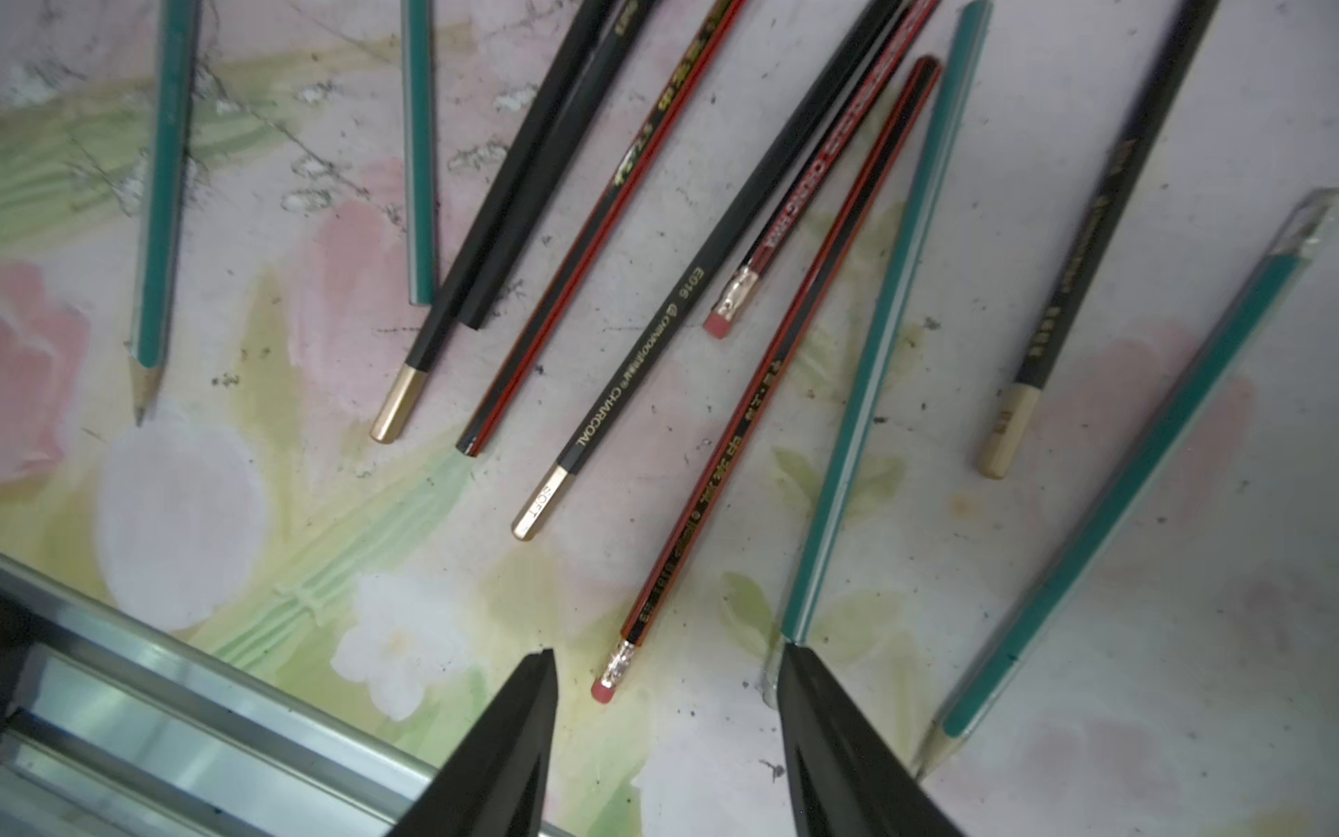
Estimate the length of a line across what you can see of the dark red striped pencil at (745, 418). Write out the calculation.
True size ≈ 19.6 cm
Opposite edges: (599, 701), (933, 58)
Apparent size = √((933 - 599)² + (701 - 58)²) = 725 px
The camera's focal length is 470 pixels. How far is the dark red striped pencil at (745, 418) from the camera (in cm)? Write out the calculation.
Depth = focal length × true size / apparent size = 470 × 19.6 / 725 = 12.7 cm
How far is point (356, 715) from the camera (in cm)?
15.0
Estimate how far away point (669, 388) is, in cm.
14.0
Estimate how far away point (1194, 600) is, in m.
0.132
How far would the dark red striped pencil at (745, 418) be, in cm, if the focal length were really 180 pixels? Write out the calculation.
Depth = focal length × true size / apparent size = 180 × 19.6 / 725 = 4.9 cm
